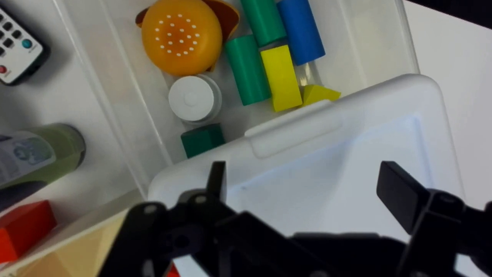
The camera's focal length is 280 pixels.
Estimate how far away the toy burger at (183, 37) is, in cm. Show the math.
True size ~ 7.2 cm
Edge pixels: (142, 37), (229, 37)
Size in pixels = 229 - 142 = 87 px
Depth = focal length * true size / size in pixels = 280 * 7.2 / 87 = 23.2 cm
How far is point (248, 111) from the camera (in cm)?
27.7
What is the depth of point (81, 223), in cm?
25.1
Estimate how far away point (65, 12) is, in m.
0.249
